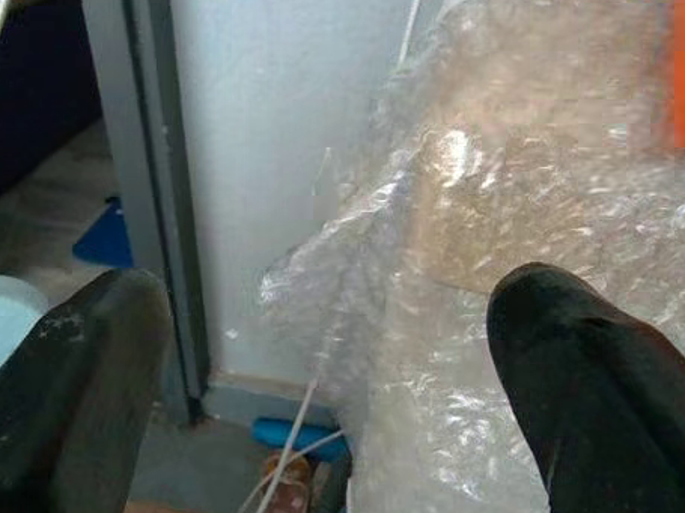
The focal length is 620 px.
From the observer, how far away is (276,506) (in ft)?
2.856

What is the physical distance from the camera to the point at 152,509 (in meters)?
0.870

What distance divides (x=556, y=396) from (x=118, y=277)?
0.210 ft

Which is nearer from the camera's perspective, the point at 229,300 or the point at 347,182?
the point at 347,182

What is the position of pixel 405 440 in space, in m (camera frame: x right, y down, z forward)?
(0.019, 0.055, 0.186)

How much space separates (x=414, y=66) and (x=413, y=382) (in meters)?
0.087

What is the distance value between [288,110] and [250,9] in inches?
4.70

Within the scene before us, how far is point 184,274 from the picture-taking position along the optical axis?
83.7cm

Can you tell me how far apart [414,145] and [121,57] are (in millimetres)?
606

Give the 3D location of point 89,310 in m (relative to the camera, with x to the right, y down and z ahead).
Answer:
(-0.032, 0.007, 0.076)

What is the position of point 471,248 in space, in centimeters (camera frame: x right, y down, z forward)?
(3.0, -0.2, 14.8)

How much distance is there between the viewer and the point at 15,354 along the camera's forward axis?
2.66 inches

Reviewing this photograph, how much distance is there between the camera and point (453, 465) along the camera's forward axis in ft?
0.589

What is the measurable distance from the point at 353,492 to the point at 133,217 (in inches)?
24.79

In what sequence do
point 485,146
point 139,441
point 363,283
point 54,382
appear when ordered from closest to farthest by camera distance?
point 54,382
point 139,441
point 485,146
point 363,283

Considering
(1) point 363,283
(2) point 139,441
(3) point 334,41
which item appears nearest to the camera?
(2) point 139,441

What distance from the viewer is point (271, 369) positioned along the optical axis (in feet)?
3.112

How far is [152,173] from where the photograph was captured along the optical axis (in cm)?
74.7

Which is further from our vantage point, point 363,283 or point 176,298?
point 176,298

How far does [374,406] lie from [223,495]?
780 millimetres

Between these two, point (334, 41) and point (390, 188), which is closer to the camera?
point (390, 188)

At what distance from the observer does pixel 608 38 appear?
5.66 inches

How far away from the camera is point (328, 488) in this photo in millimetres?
891
